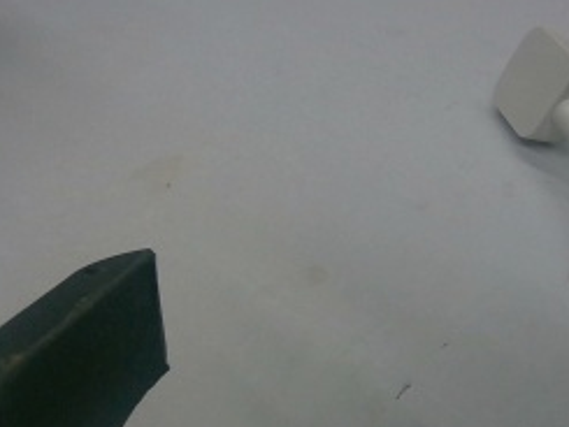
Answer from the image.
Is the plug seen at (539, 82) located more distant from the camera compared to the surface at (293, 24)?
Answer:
No
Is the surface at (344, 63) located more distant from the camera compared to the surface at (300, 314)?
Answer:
Yes
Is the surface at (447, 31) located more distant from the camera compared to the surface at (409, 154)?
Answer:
Yes
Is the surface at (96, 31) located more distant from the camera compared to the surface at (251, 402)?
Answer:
Yes
